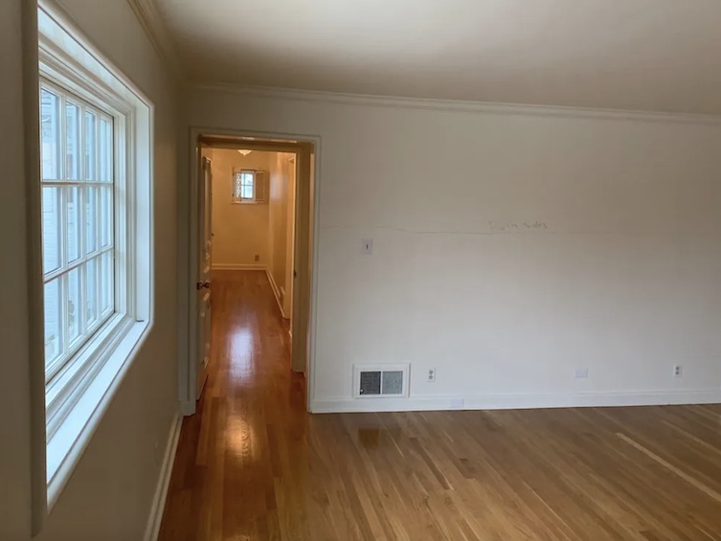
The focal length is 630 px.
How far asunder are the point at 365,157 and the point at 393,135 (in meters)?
0.24

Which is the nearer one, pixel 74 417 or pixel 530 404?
pixel 74 417

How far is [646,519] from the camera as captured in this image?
3049 mm

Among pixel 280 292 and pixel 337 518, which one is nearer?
pixel 337 518

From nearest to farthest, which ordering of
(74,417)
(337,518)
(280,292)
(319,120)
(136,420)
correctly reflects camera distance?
1. (74,417)
2. (136,420)
3. (337,518)
4. (319,120)
5. (280,292)

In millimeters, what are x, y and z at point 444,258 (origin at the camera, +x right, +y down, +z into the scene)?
(597, -88, 4430)

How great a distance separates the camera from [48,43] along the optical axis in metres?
1.41

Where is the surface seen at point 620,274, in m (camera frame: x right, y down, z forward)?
(1.95, 0.03, 4.68)

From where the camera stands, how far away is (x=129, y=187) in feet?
8.35

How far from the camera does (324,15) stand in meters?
2.40

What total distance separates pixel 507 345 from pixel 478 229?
0.89m

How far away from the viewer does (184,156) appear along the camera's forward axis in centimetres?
406

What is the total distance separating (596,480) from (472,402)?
1.24 m

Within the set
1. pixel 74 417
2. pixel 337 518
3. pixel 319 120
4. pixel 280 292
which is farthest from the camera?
pixel 280 292

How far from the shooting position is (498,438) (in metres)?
4.04

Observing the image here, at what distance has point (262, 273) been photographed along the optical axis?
11.5 m

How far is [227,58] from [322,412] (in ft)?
7.92

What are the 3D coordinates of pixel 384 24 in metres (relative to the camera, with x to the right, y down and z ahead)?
(0.10, -0.98, 2.48)

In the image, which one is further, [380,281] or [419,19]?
[380,281]

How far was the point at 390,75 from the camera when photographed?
349cm

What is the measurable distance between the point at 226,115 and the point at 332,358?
5.87 ft

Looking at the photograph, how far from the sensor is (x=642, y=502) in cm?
322

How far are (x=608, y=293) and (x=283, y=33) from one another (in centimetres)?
318
